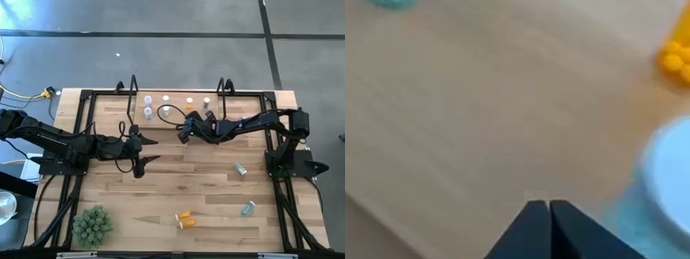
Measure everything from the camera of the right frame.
**Question:** Determine whether the surface at column 568, row 186 is located at a distance greater than 33 centimetres from the camera. Answer yes or no.
**Answer:** No

**Question:** The surface at column 501, row 136 — depth in cm? No need to be exact. Spell it out.
**Answer:** Fifteen centimetres

**Question:** whether the surface at column 626, row 162 is farther from the viewer than the surface at column 557, row 29
Answer yes or no.
**Answer:** No

**Question:** Depth to the surface at column 367, row 205, please. I need it in cm. No need to be exact. Spell it out.
**Answer:** Fourteen centimetres

**Question:** What's the range from the camera to the surface at column 599, row 52 in cm? No need to be exact. Spell it out.
**Answer:** Eighteen centimetres

**Question:** How far away does the surface at column 452, row 89 sit from the point where this was shot in cm? No need to be exact. Spell it out.
**Answer:** Sixteen centimetres

